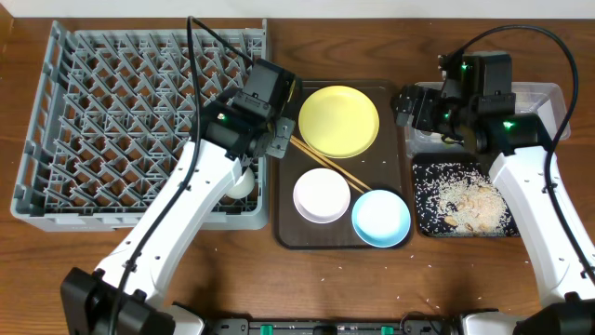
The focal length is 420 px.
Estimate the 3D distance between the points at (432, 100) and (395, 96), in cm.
8.3
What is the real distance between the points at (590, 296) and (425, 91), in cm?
36.6
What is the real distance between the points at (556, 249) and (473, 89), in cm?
24.0
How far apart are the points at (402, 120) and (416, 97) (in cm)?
4.3
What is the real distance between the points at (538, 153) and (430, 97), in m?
0.210
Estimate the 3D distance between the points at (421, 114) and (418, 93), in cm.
3.7
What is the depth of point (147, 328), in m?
0.400
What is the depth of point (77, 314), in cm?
41.8
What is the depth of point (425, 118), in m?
0.679
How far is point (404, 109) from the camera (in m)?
0.687
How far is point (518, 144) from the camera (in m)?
0.505
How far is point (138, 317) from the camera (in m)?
0.390
